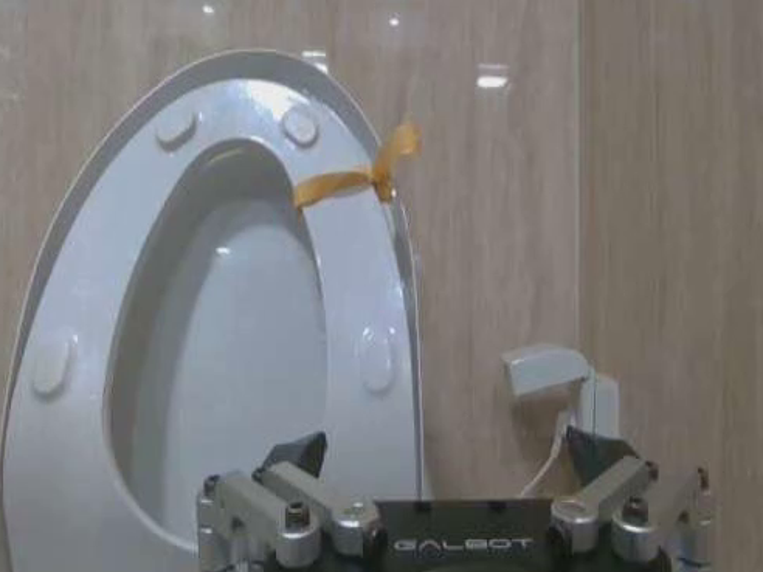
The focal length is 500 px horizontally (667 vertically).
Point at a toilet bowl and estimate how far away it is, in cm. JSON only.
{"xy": [210, 323], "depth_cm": 54.0}
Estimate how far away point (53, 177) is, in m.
0.79
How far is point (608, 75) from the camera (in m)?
0.80
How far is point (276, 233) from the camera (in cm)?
56.2
